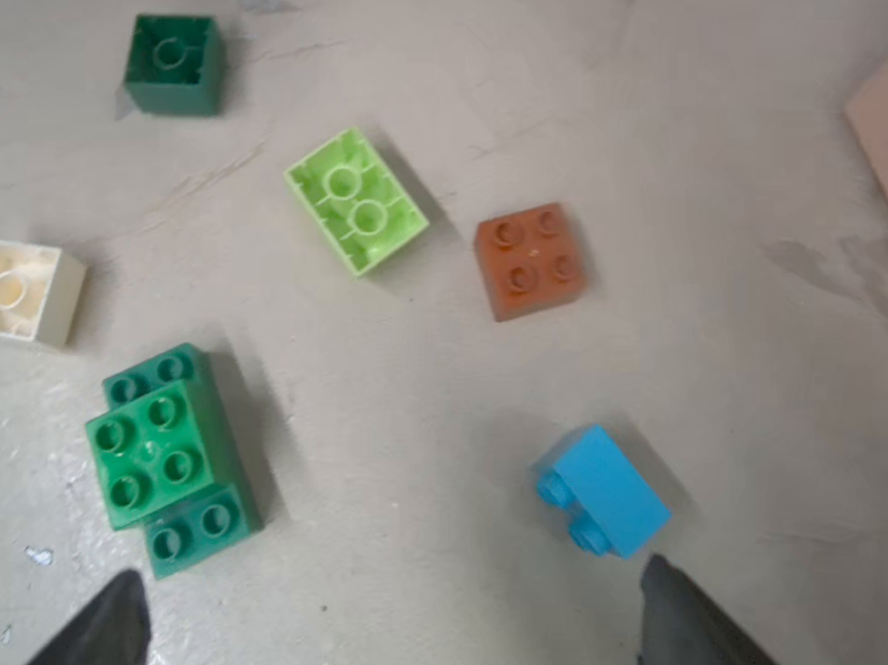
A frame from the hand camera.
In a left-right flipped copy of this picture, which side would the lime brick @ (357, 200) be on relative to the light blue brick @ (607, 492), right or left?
right
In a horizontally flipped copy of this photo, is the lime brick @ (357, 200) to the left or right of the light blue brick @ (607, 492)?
right
